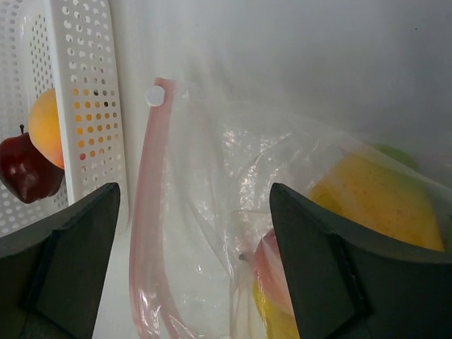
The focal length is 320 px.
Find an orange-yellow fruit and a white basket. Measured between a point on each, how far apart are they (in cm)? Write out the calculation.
Orange-yellow fruit: pixel (44, 126), depth ~ 28.7 cm
White basket: pixel (28, 17), depth ~ 41.4 cm
Difference across the image ~ 17.5 cm
Depth difference = 41.4 - 28.7 = 12.7 cm
Total distance = sqrt(difference across the image**2 + depth difference**2) = sqrt(17.5**2 + 12.7**2) = 21.6 cm
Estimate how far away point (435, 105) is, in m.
0.183
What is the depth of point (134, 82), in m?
0.325
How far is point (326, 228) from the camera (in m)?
0.090
